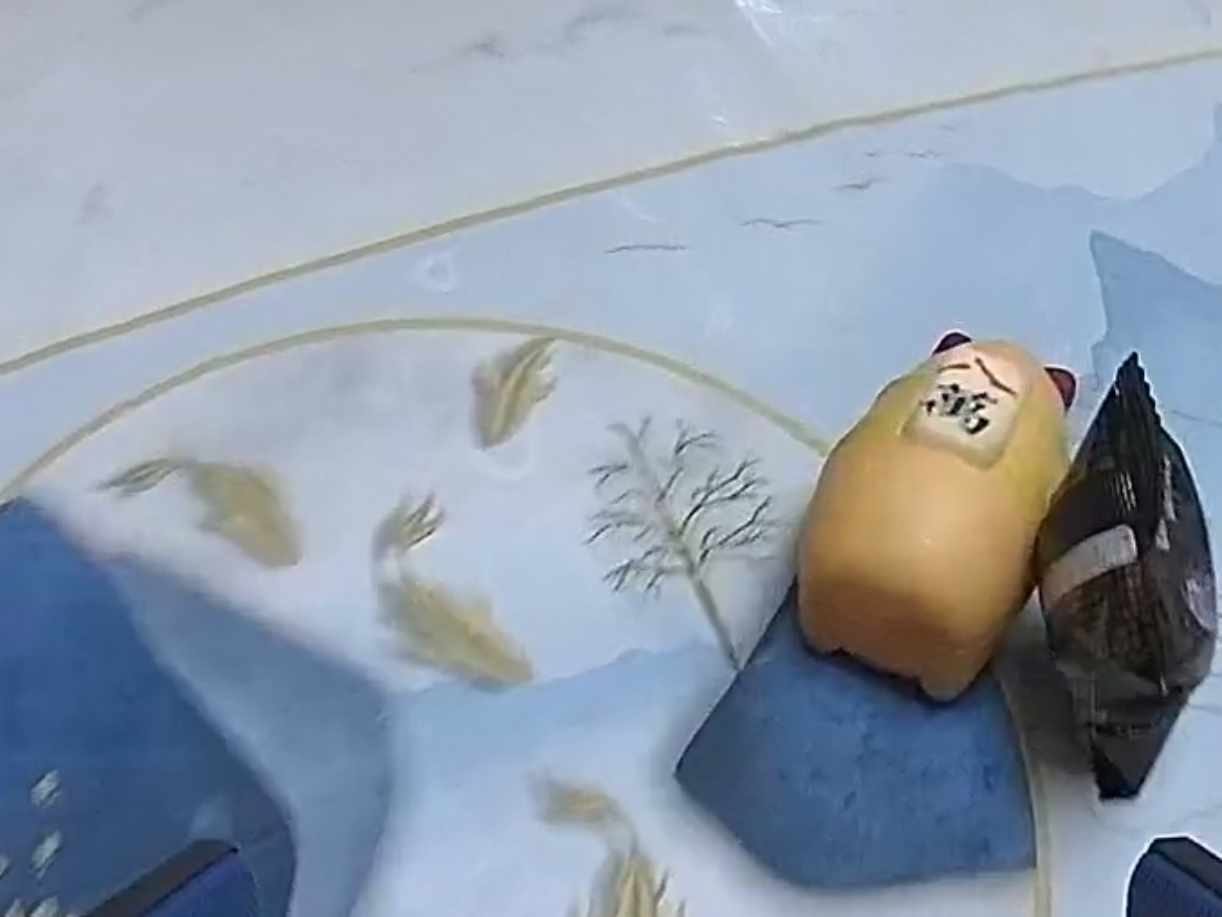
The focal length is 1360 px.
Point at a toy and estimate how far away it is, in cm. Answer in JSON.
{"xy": [925, 511], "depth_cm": 24.7}
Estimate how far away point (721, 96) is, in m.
0.381
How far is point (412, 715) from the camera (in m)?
0.264
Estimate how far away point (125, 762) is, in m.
0.252
